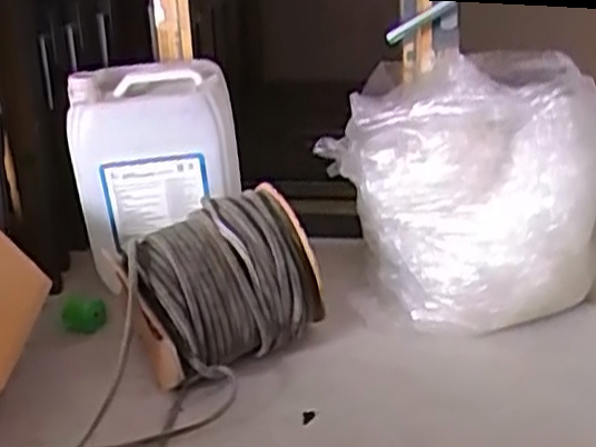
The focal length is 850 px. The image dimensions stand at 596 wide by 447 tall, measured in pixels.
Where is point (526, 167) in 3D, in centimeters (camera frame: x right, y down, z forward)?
(33.8, -8.3, 126.0)

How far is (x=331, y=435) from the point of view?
49.44 inches

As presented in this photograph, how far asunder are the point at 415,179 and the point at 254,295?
0.307 meters

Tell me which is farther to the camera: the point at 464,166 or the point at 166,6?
the point at 166,6

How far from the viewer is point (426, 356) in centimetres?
132.4

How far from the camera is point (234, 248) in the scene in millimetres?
1303

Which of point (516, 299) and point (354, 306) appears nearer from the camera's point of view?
point (516, 299)

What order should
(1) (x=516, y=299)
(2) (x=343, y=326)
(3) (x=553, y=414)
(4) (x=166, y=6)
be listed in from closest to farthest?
(3) (x=553, y=414) < (1) (x=516, y=299) < (2) (x=343, y=326) < (4) (x=166, y=6)

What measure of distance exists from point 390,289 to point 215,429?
38.8 centimetres

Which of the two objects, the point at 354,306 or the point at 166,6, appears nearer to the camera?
the point at 354,306

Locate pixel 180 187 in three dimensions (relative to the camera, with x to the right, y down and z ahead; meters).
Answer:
(-0.204, -0.063, 1.472)

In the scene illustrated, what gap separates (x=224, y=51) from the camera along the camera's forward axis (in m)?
1.904

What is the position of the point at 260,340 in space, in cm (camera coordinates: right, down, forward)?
(-6.0, 19.0, 137.0)

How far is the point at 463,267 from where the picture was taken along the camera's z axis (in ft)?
4.375

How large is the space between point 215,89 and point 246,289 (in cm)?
37.1

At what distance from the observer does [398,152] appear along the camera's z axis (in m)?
1.303

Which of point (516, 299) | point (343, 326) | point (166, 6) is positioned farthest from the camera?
point (166, 6)

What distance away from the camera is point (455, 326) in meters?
1.371

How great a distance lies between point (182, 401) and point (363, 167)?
1.544 ft

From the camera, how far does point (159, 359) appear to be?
1.445 metres

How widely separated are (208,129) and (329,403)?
0.508 metres

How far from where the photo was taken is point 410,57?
63.55 inches

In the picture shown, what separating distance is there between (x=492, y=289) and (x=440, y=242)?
0.107m
